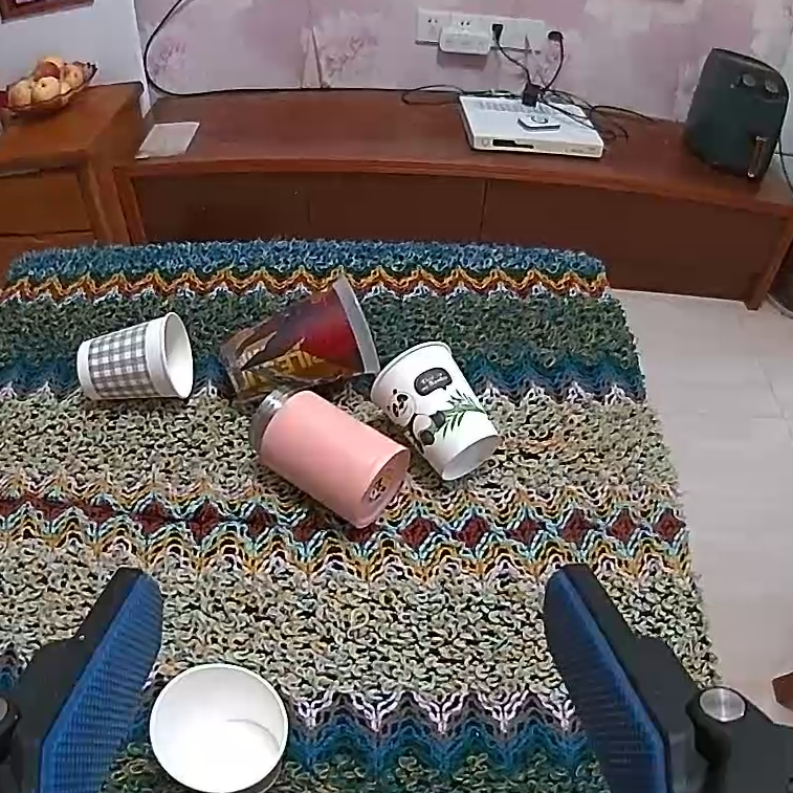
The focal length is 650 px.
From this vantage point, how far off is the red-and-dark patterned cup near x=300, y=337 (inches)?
About 19.4 inches
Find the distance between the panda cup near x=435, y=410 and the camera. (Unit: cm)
About 45.6 centimeters
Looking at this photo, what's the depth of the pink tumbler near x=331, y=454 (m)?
About 0.433 meters
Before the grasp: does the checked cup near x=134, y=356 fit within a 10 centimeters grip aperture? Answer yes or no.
Yes
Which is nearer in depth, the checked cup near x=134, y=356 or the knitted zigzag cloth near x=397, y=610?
The knitted zigzag cloth
